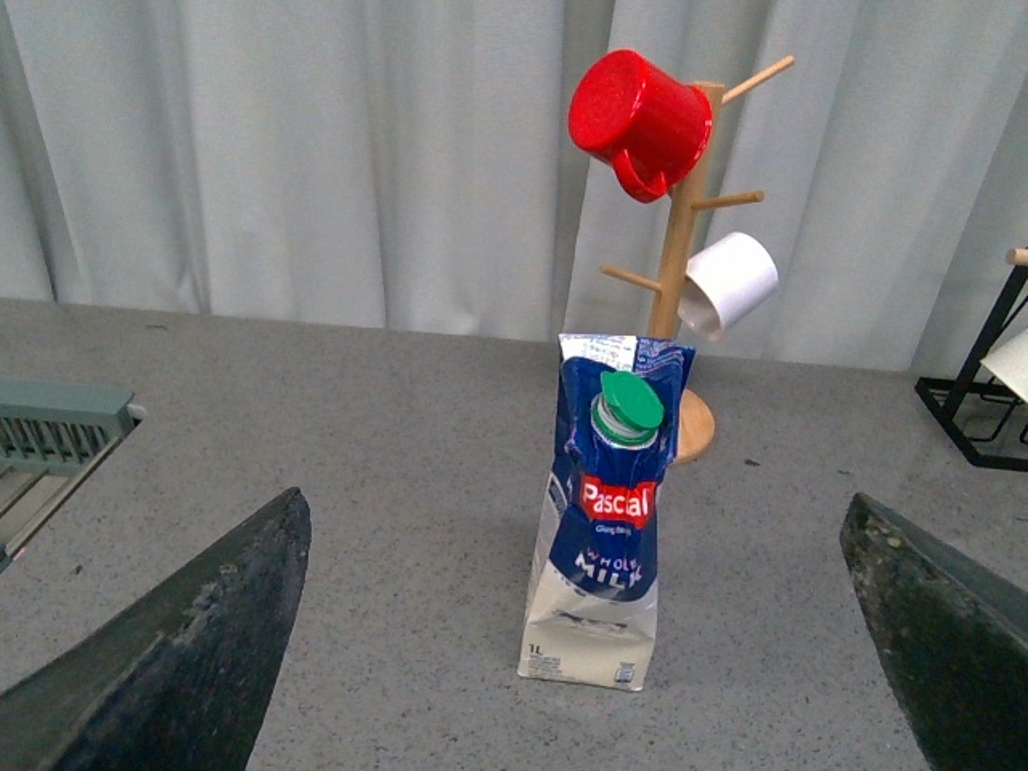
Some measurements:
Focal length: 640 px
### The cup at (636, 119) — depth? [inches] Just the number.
15.4

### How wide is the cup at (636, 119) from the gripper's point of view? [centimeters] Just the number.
9.1

